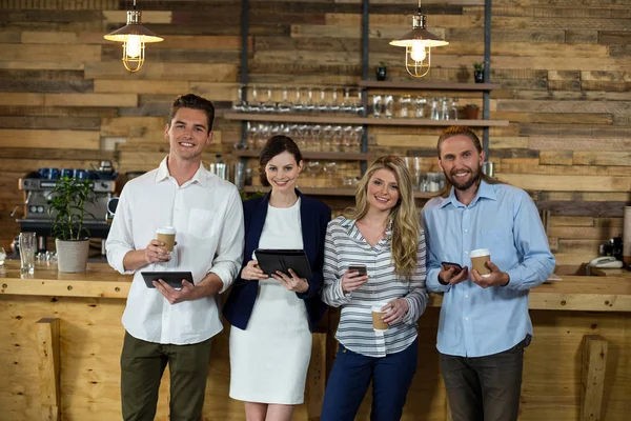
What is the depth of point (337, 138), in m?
6.244
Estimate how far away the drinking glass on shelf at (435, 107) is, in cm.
628.5
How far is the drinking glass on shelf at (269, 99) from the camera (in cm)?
618.4
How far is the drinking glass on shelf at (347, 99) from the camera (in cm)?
621.9
